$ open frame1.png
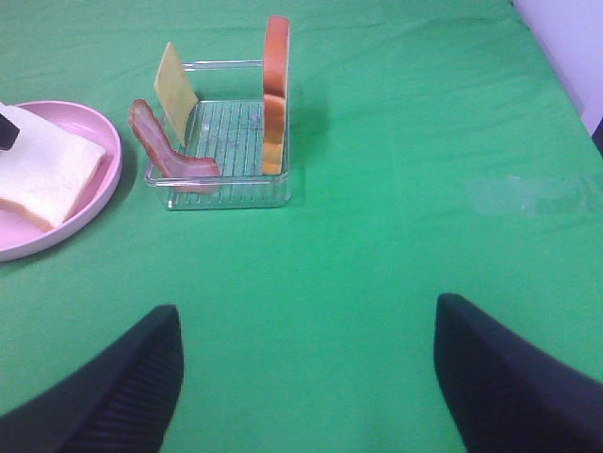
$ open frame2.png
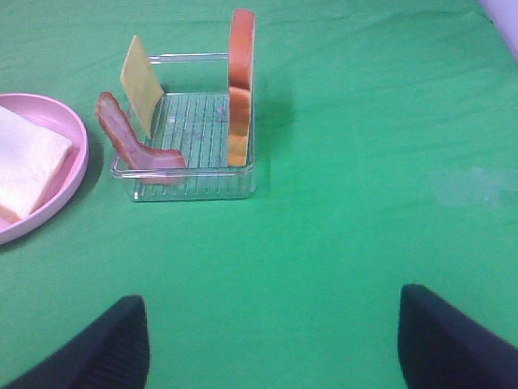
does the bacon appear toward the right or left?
left
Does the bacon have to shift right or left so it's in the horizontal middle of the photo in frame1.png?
right
